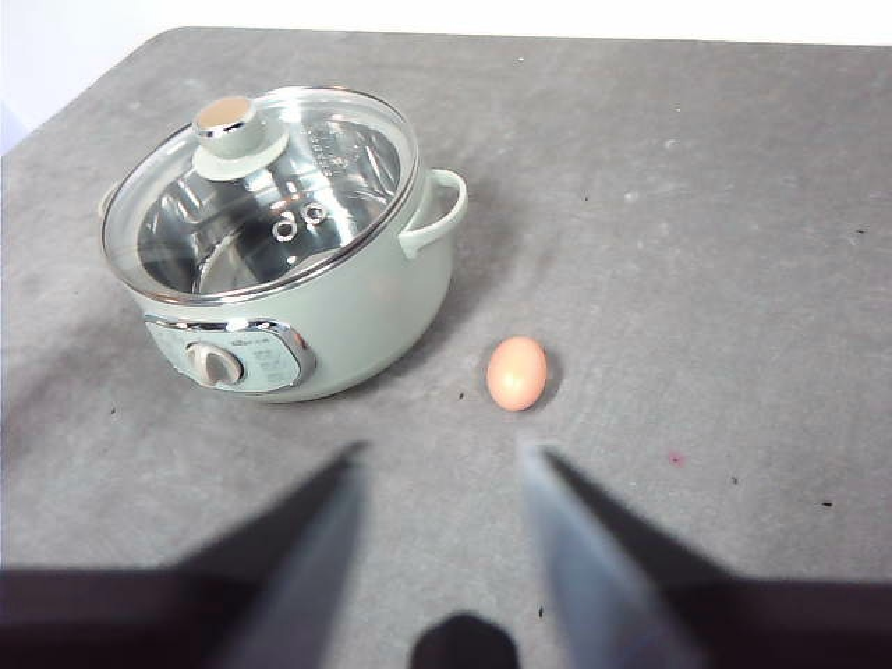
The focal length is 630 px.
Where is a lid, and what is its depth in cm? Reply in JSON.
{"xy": [276, 184], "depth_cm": 51.9}
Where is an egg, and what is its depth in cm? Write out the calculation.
Pixel: (519, 365)
Edge pixels: (517, 336), (517, 410)
Size in the image = 410 - 336 = 74 px
True size: about 5.4 cm
Distance = focal length * true size / size in the image = 630 * 5.4 / 74 = 46.0 cm
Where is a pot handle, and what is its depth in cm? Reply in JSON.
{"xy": [413, 237], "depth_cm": 42.1}
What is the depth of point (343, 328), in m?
0.426
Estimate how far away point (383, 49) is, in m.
0.828
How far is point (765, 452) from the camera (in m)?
0.404
